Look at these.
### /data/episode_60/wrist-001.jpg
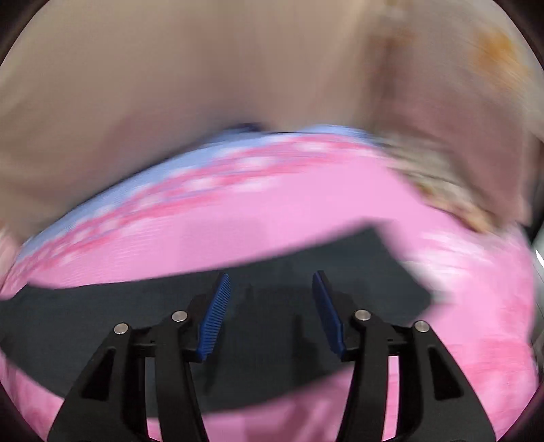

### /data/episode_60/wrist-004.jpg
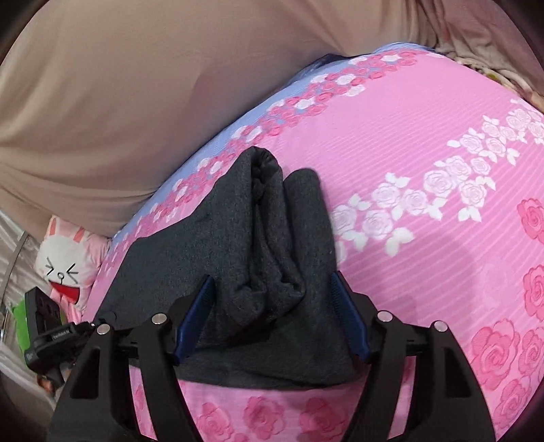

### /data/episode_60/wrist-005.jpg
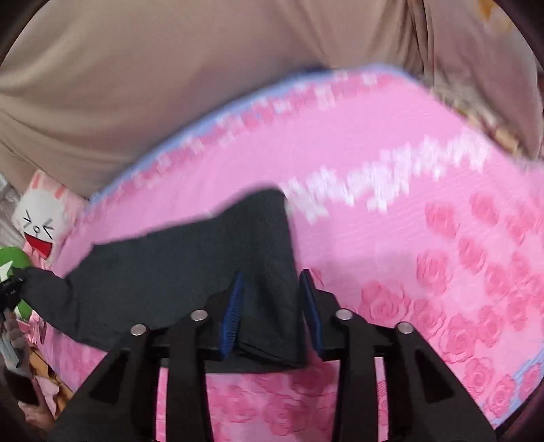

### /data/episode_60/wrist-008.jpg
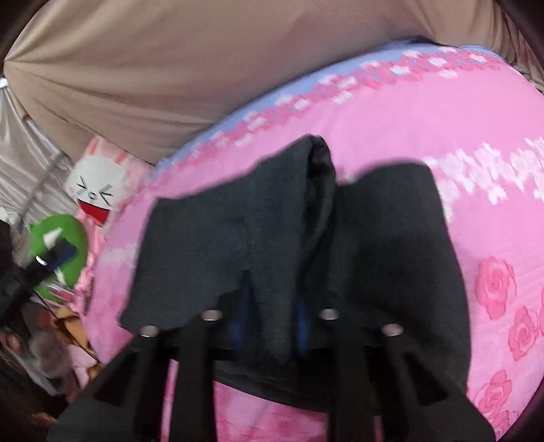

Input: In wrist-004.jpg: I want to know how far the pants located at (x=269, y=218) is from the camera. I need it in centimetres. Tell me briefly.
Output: Estimated at 15.3 cm.
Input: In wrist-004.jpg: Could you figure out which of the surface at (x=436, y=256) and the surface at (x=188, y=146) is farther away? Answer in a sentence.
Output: The more distant is the surface at (x=188, y=146).
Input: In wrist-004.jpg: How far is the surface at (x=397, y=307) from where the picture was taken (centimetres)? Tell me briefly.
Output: Looks like 9.3 cm.
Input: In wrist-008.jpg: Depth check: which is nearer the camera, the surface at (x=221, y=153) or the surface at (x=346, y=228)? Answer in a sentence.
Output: The surface at (x=346, y=228) is nearer.
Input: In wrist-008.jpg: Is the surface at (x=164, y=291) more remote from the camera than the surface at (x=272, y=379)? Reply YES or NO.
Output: YES
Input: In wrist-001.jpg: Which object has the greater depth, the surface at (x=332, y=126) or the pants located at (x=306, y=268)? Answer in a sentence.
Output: I think the surface at (x=332, y=126).
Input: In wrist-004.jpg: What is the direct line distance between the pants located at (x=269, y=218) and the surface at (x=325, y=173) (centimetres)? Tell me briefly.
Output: Around 7.5 cm.
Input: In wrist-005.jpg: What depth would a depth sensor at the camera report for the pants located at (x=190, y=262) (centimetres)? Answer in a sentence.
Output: It's about 19.0 cm away.
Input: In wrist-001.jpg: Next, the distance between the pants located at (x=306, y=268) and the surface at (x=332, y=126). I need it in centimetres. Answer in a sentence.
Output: It's about 31.5 cm.
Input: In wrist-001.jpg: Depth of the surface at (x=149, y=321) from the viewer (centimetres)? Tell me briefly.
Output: Maybe 14.9 cm.
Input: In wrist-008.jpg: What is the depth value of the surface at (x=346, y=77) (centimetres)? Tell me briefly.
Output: 28.1 cm.
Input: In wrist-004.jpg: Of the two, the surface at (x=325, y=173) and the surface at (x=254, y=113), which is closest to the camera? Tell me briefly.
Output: The surface at (x=325, y=173).
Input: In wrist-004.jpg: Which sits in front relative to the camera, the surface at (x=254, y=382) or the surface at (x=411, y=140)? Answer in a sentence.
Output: The surface at (x=254, y=382) is in front.
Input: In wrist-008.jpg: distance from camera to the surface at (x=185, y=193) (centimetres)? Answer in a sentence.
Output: The camera is 35.7 cm from the surface at (x=185, y=193).
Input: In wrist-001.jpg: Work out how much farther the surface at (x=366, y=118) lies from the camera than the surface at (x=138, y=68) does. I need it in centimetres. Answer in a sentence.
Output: It's 15.9 cm deeper.
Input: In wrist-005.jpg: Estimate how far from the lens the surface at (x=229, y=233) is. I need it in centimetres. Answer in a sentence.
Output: The camera is 19.2 cm from the surface at (x=229, y=233).
